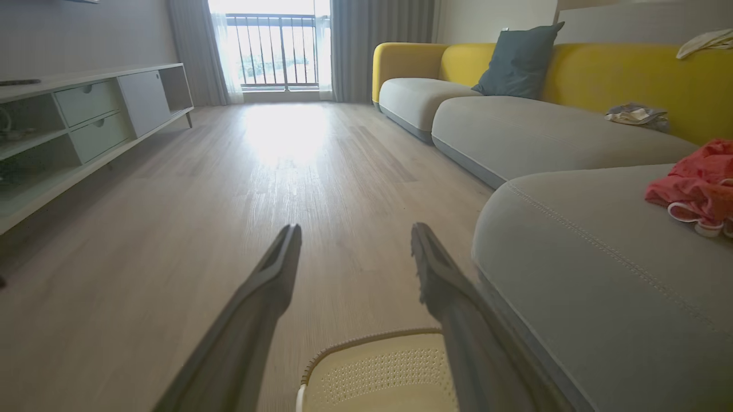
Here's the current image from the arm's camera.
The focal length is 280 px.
In this image, the depth of the surface at [93, 184] is roughly 132 cm.
Taking depth into account, the surface at [93, 184] and the surface at [129, 102] are 44 cm apart.
Along the optical axis, the surface at [316, 233] lies beyond the surface at [315, 265] by 14 cm.
The range from the camera to the surface at [129, 102] is 133 cm.
For the surface at [227, 185] versus the surface at [231, 43], the deeper object is the surface at [231, 43].
Straight-line distance, the surface at [231, 43] to the surface at [64, 54]: 175 cm.
